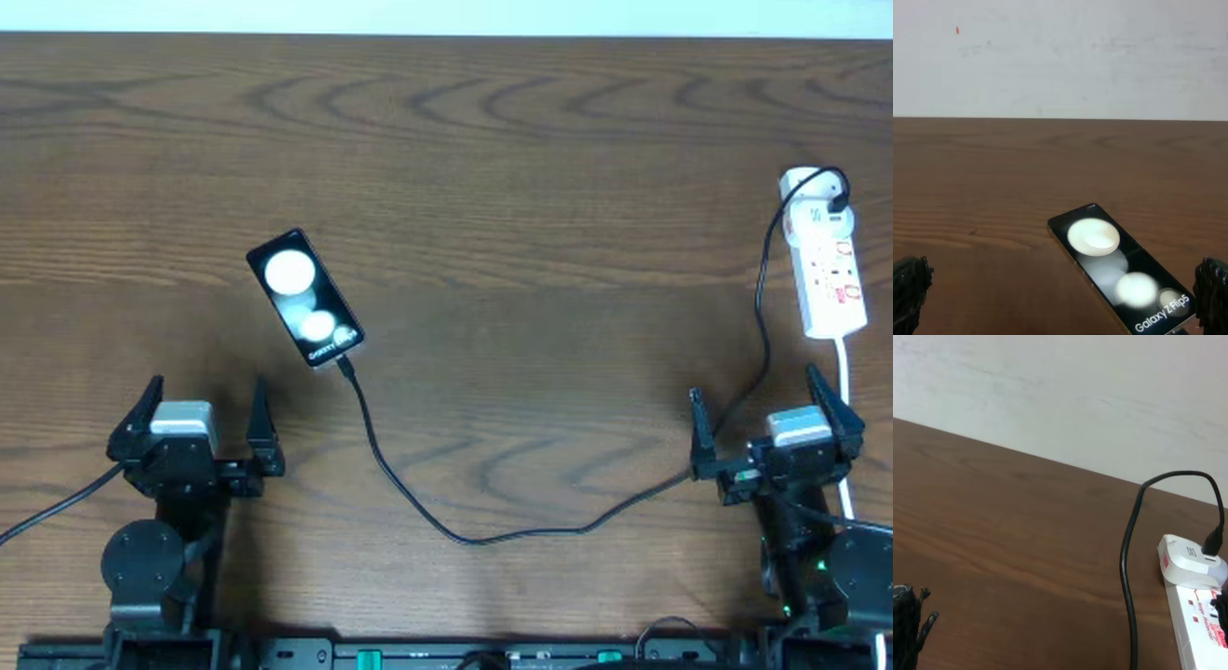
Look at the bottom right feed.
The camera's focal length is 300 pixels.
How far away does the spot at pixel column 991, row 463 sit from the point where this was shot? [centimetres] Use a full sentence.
From the viewpoint of this photo, the spot at pixel column 991, row 463 is 56.8 cm away.
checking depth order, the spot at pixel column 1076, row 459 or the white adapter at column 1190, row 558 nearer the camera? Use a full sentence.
Between the white adapter at column 1190, row 558 and the spot at pixel column 1076, row 459, the nearer to the camera turns out to be the white adapter at column 1190, row 558.
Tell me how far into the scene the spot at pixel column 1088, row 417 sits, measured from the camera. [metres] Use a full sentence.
The distance from the camera to the spot at pixel column 1088, row 417 is 0.578 m.
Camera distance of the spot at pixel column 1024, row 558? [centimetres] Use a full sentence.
In camera coordinates, the spot at pixel column 1024, row 558 has a depth of 36.3 cm.
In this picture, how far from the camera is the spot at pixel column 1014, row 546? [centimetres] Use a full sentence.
The spot at pixel column 1014, row 546 appears at a camera distance of 37.7 cm.
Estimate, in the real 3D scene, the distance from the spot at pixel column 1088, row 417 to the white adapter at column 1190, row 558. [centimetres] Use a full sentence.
distance from the spot at pixel column 1088, row 417 to the white adapter at column 1190, row 558 is roughly 34.7 cm
